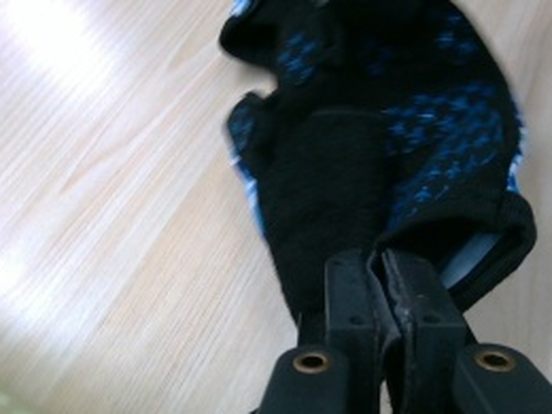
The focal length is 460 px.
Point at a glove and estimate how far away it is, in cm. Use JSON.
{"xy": [376, 145], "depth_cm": 12.2}
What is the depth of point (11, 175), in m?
0.233
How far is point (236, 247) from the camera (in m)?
0.174
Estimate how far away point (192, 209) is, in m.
0.190
